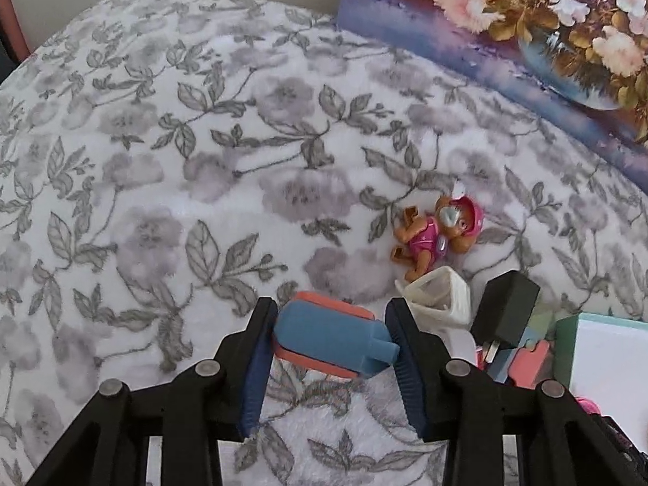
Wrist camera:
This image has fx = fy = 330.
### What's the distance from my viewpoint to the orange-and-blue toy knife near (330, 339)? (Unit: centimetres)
9.1cm

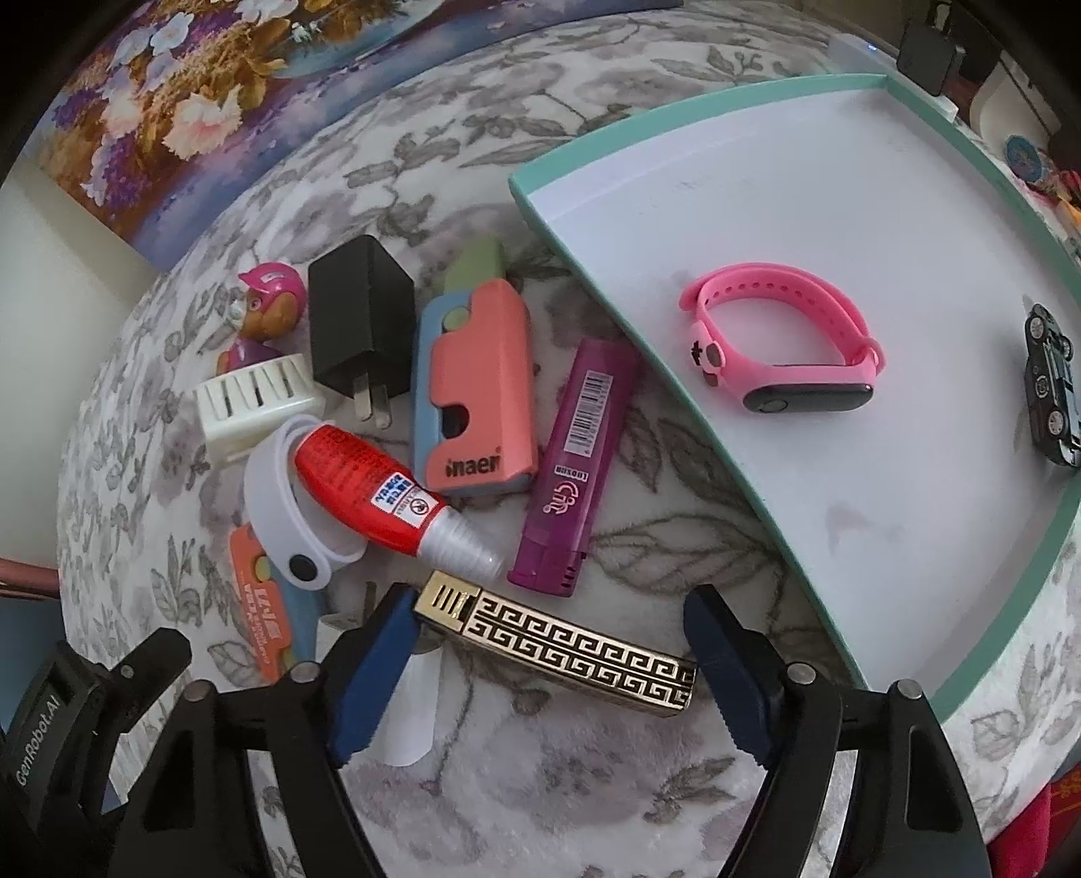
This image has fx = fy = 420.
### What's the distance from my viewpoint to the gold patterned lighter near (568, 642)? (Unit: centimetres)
10.3cm

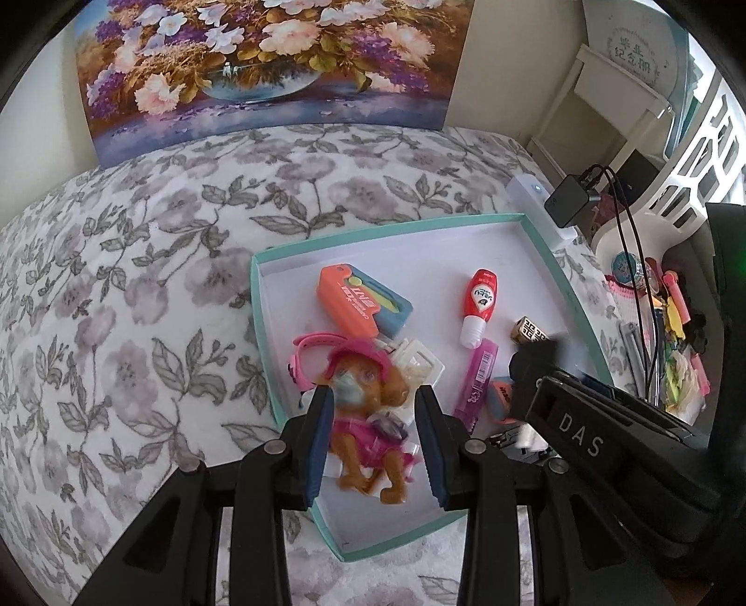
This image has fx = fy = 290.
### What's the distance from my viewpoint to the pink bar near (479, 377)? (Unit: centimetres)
21.3cm

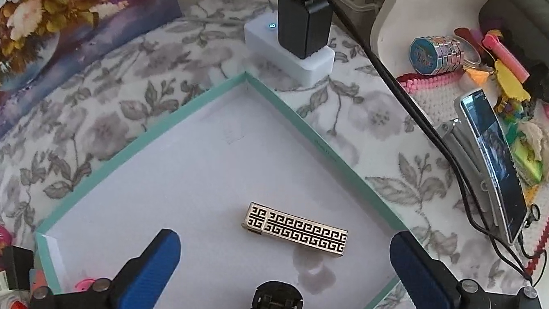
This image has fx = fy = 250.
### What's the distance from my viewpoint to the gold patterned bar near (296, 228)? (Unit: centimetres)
18.7cm

